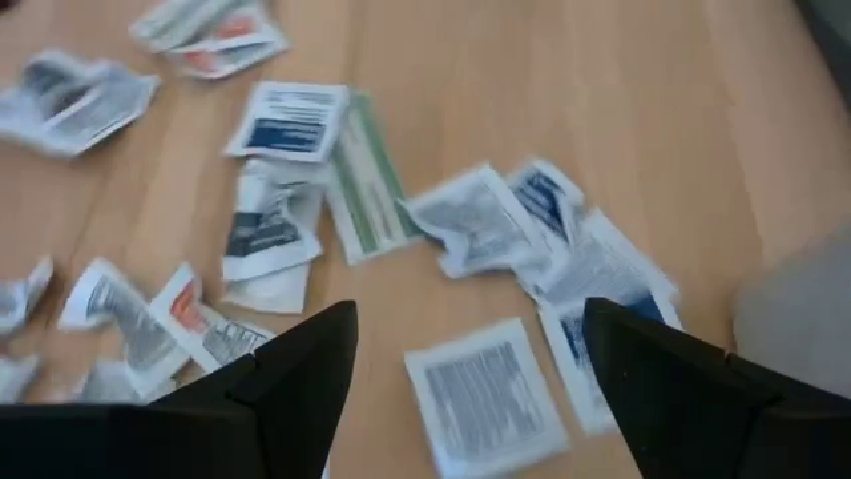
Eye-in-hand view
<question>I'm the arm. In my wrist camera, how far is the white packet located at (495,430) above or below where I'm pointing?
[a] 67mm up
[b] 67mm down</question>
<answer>[b] 67mm down</answer>
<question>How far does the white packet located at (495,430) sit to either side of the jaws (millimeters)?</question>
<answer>14mm to the right</answer>
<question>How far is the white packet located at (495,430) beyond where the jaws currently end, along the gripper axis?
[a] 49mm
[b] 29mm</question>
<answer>[b] 29mm</answer>
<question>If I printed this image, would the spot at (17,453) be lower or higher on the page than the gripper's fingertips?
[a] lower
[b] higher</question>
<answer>[a] lower</answer>
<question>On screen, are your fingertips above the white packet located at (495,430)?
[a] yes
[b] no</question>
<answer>[a] yes</answer>
